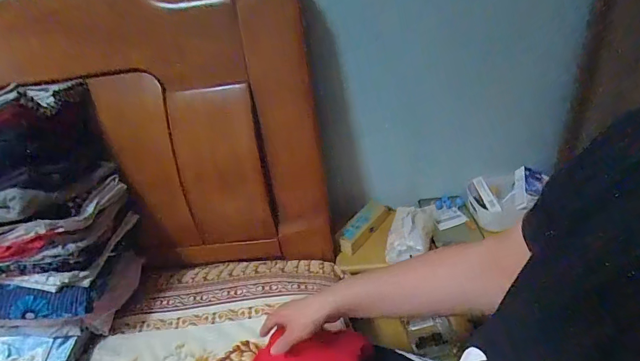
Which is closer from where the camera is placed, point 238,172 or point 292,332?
point 292,332

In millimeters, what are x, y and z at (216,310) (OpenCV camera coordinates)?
(-204, 258, 713)

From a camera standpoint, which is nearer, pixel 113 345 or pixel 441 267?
pixel 441 267

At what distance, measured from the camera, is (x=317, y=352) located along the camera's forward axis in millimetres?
514

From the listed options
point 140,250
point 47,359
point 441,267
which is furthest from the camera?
point 140,250

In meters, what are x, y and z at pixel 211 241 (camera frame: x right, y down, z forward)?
(-0.252, 0.142, 0.834)

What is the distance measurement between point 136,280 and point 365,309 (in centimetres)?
55.5

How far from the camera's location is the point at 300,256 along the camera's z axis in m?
0.886

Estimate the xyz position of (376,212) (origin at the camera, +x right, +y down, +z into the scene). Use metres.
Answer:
(0.150, 0.084, 0.950)

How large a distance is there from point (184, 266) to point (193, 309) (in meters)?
0.135

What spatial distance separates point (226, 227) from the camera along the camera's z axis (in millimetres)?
828

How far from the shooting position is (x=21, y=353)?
2.063 ft

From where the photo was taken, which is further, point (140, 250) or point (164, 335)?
point (140, 250)

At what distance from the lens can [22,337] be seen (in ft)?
2.095

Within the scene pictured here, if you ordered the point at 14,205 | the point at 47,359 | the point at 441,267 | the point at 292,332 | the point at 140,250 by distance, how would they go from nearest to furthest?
the point at 441,267
the point at 292,332
the point at 14,205
the point at 47,359
the point at 140,250

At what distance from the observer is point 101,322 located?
68.2cm

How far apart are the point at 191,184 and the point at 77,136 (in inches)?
8.86

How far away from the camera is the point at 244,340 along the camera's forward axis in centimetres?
64.9

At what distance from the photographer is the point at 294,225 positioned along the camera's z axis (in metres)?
0.848

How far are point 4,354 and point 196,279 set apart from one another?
0.337 metres

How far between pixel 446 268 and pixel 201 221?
574mm

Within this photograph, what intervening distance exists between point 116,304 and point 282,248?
0.360m

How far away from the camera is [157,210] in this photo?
803 mm
